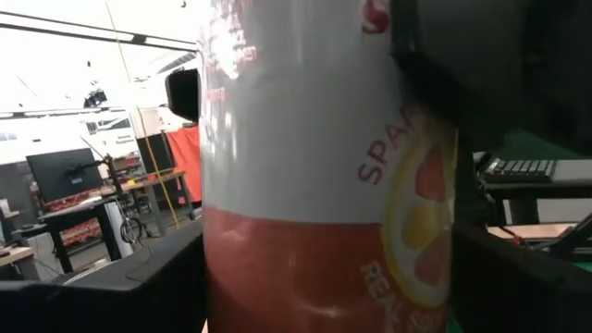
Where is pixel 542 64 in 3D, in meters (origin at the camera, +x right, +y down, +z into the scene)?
(0.045, -0.019, 0.055)

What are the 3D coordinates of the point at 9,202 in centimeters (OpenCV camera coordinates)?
(-350.4, 39.9, 359.9)

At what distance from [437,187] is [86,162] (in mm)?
3469

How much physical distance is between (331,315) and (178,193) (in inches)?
185.94

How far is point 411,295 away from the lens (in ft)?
0.22

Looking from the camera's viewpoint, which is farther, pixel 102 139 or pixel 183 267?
pixel 102 139

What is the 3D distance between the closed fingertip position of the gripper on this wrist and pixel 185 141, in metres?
5.60

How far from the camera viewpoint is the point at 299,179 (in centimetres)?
6.2

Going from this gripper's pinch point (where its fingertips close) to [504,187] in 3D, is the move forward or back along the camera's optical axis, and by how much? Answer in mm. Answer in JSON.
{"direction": "forward", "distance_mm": 751}

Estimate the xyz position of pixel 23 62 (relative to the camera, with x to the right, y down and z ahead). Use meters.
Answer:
(-3.346, -1.299, 3.612)

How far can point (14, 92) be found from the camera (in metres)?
3.73

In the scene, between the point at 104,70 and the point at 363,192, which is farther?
the point at 104,70

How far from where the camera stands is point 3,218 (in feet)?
11.43

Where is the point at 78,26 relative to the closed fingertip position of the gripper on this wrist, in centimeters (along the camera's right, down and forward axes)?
(-183.6, -120.2, 234.4)

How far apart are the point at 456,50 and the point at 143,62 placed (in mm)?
5156

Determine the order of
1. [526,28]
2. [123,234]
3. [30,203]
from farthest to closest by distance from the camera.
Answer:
[30,203] → [123,234] → [526,28]

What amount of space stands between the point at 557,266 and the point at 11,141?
5.29 metres

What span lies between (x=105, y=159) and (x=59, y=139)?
1895 mm

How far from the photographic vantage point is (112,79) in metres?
4.47

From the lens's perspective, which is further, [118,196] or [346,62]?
[118,196]

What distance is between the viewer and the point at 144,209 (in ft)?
13.07

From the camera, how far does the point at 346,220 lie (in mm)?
62

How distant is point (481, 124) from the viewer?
0.06 metres

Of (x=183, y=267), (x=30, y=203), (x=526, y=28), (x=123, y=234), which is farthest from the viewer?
(x=30, y=203)

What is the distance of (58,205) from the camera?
2667 mm

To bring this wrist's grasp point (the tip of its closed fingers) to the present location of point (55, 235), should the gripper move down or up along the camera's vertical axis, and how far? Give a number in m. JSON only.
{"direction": "down", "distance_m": 0.570}
